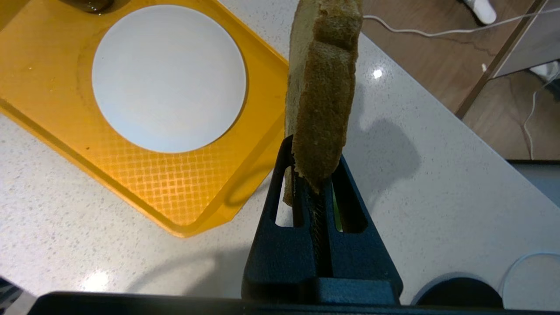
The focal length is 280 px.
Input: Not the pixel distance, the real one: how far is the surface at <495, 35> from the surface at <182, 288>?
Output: I get 187.3 cm.
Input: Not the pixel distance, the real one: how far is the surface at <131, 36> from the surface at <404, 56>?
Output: I get 132.8 cm.
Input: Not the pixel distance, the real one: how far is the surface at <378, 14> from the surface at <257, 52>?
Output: I get 121.2 cm.
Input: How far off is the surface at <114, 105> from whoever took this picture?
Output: The camera is 35.7 cm from the surface at <114, 105>.
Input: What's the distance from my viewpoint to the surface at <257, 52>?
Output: It's 38.9 cm away.
